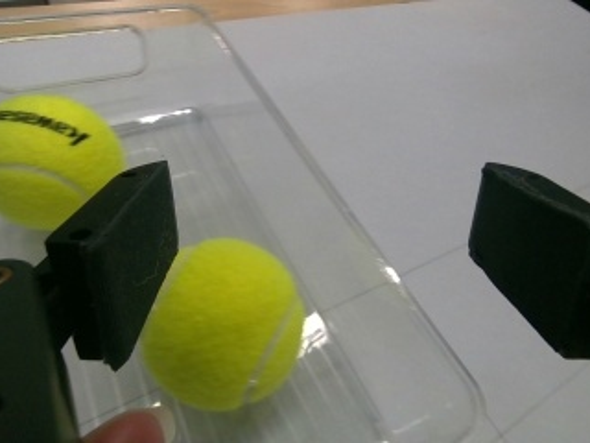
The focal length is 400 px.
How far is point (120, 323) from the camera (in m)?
0.077
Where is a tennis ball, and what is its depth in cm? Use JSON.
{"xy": [222, 335], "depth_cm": 13.8}
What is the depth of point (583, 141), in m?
0.361
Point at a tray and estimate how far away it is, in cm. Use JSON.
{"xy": [380, 386], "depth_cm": 18.8}
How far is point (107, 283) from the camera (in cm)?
7.3
